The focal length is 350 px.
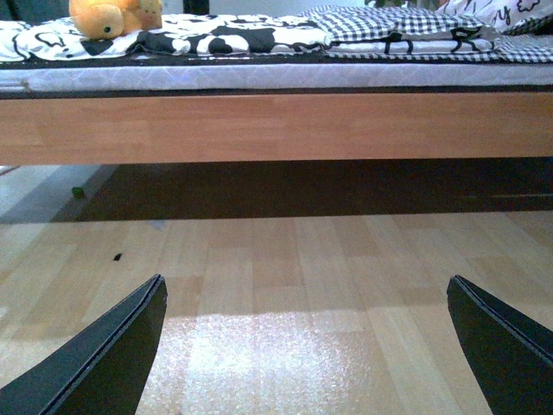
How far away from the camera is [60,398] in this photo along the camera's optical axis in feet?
0.20

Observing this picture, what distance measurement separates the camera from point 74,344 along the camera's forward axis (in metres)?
0.07

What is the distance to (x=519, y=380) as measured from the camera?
0.247 ft

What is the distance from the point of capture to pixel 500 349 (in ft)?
0.26

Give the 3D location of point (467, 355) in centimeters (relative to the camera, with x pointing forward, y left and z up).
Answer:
(9.2, -5.2, -3.9)

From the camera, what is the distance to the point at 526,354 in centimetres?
7.3

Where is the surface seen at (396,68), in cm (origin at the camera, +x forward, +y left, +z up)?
(83.2, -29.0, 34.6)

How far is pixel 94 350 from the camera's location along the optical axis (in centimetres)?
7.0

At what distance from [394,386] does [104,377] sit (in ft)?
2.25

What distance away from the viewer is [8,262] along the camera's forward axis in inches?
37.48

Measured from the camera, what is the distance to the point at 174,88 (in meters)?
0.82

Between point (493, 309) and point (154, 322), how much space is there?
87 mm

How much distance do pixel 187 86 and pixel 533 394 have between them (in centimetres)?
86.6

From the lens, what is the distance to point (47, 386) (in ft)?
0.20

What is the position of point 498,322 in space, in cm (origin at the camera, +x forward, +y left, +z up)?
(8.0, -5.2, -2.6)
